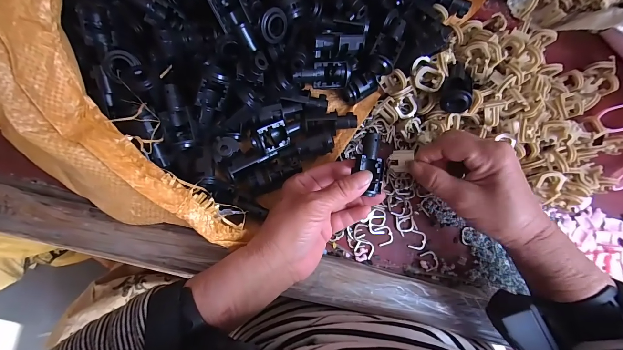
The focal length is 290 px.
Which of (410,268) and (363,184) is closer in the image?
(363,184)

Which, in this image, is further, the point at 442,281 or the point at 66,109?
the point at 442,281

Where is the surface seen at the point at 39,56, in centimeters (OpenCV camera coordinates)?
(-16.8, -7.3, 17.8)

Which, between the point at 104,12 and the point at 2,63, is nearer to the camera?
the point at 2,63

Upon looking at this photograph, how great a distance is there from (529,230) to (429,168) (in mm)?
83

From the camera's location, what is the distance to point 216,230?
222 mm

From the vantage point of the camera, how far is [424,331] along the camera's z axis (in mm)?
240

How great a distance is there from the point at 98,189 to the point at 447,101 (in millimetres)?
300

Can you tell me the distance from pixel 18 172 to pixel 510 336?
46.0 centimetres

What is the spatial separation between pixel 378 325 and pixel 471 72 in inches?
10.22

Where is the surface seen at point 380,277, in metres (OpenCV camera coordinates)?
(0.067, 0.099, 0.279)

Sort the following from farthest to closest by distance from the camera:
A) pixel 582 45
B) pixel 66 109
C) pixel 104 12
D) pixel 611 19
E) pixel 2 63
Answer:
1. pixel 582 45
2. pixel 611 19
3. pixel 104 12
4. pixel 66 109
5. pixel 2 63

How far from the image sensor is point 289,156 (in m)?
0.287

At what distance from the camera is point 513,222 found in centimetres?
21.3

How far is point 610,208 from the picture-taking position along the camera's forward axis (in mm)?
315

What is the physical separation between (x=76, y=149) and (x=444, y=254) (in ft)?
1.077

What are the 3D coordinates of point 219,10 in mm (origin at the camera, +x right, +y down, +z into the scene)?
(-74, -133, 233)

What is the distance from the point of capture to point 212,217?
22.1 centimetres

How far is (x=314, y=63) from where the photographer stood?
0.260 m

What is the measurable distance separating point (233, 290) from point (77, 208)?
17.5 cm

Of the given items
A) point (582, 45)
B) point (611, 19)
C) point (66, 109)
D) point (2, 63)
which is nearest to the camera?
point (2, 63)

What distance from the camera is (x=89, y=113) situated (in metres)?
0.200

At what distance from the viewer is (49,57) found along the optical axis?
0.182 m
